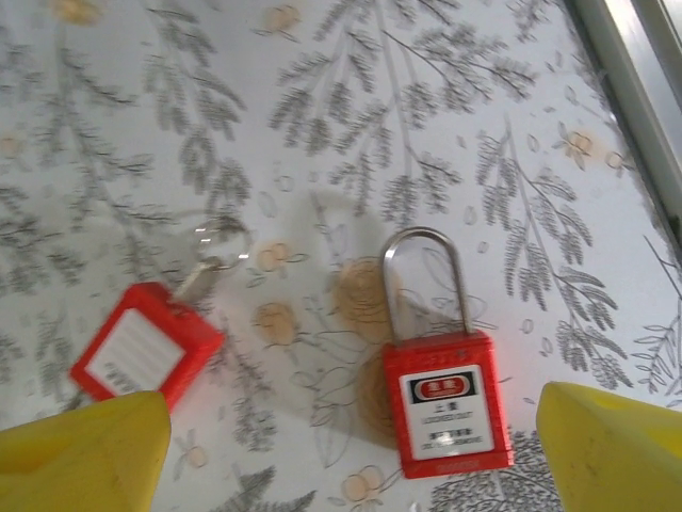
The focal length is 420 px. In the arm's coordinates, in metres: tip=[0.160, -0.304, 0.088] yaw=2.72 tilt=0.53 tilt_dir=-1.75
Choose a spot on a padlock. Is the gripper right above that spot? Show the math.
Padlock: pixel (441, 376)
Going straight down, the gripper lands at: (376, 353)
Gap right in the image ~ 0.024 m
Gap up in the image ~ -0.005 m
Image right, in the arm's axes = (cos(yaw), sin(yaw)) = (cos(2.72), sin(2.72)) = (-0.912, 0.409)
Image up, in the arm's axes = (-sin(yaw), cos(yaw)) = (-0.409, -0.912)
Move = gap right * image right + gap up * image up = 0.024 * (-0.912, 0.409) + (-0.005) * (-0.409, -0.912) = (-0.020, 0.014) m
New position = tip + move = (0.160, -0.304) + (-0.020, 0.014) = (0.140, -0.290) m
Distance to move = sqrt((-0.020)**2 + 0.014**2) = 0.024 m
Lined up (within 0.02 m)? 0.024 >= 0.02, so no
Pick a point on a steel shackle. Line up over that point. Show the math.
Steel shackle: pixel (420, 232)
Going straight down, the gripper lands at: (376, 353)
Gap right in the image ~ 0.018 m
Gap up in the image ~ 0.046 m
Image right, in the arm's axes = (cos(yaw), sin(yaw)) = (cos(2.72), sin(2.72)) = (-0.912, 0.409)
Image up, in the arm's axes = (-sin(yaw), cos(yaw)) = (-0.409, -0.912)
Move = gap right * image right + gap up * image up = 0.018 * (-0.912, 0.409) + 0.046 * (-0.409, -0.912) = (-0.035, -0.035) m
New position = tip + move = (0.160, -0.304) + (-0.035, -0.035) = (0.125, -0.339) m
Distance to move = sqrt((-0.035)**2 + (-0.035)**2) = 0.049 m
Lined up already (within 0.02 m)? 0.049 >= 0.02, so no
